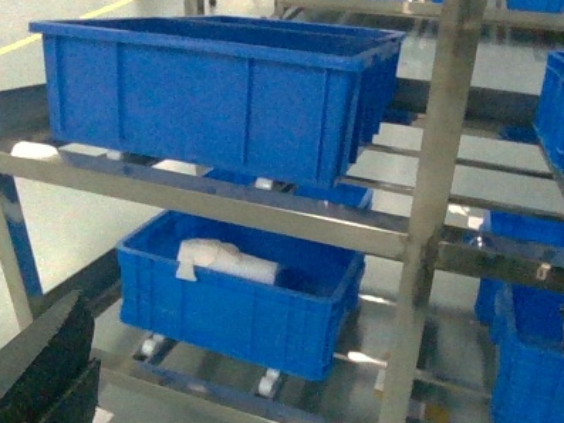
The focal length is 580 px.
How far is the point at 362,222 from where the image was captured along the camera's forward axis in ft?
2.246

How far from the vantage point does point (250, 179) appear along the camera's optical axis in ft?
2.868

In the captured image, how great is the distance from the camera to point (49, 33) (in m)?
0.778

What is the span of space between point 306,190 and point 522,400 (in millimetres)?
471

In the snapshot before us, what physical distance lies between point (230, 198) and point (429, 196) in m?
0.246

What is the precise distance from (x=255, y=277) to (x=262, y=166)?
30.0 centimetres

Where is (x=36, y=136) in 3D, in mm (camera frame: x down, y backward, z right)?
(-117, -886, -382)

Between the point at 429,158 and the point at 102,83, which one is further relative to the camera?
the point at 102,83

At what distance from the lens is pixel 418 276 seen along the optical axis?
68.5 centimetres

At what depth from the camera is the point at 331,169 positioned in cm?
72.4

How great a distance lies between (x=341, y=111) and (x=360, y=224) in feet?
0.458

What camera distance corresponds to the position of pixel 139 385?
1010mm

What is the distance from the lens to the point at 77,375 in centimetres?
9.4

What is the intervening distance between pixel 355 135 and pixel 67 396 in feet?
2.370

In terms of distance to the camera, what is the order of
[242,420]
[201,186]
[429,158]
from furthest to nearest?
[242,420] > [201,186] > [429,158]

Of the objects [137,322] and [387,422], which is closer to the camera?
[387,422]

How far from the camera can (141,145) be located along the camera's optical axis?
0.801m

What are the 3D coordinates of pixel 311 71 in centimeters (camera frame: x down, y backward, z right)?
(-16.9, -68.2, 3.6)

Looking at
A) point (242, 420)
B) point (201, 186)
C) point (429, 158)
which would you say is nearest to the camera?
point (429, 158)

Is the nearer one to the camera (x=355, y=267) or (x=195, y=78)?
(x=195, y=78)

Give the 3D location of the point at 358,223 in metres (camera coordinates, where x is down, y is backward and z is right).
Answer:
(0.014, -0.682, 0.091)

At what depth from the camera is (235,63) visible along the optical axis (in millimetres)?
708

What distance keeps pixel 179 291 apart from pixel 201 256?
3.28 inches
